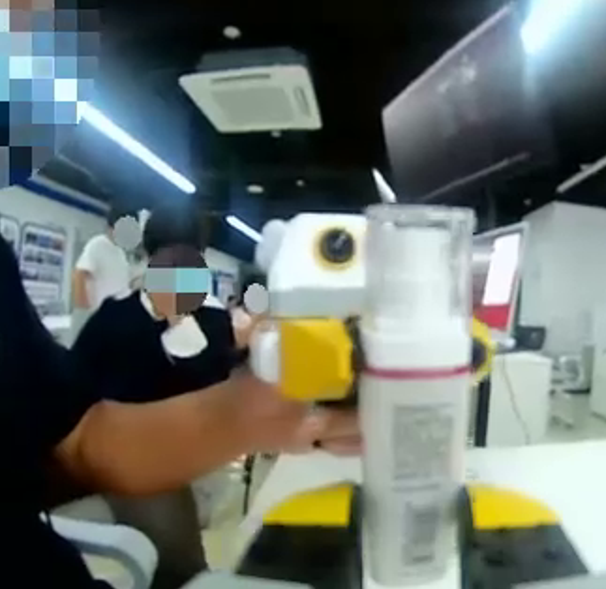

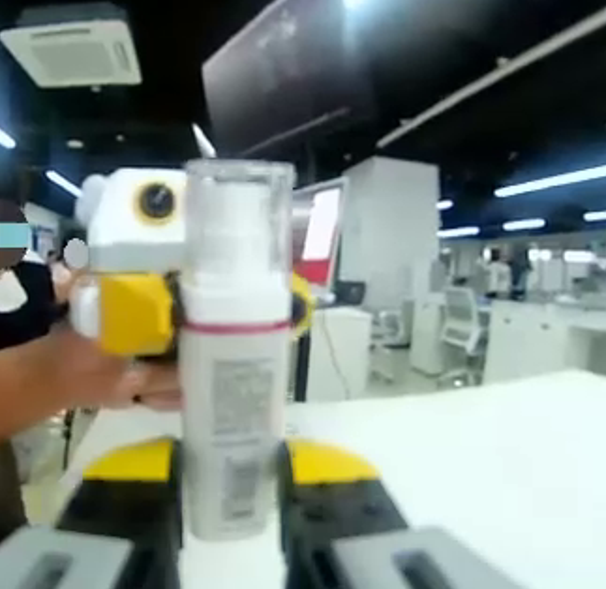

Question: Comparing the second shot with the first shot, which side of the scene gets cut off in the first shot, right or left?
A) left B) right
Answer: B

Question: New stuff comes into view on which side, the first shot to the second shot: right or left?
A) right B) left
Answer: A

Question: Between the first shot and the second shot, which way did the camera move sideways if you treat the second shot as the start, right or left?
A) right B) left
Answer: B

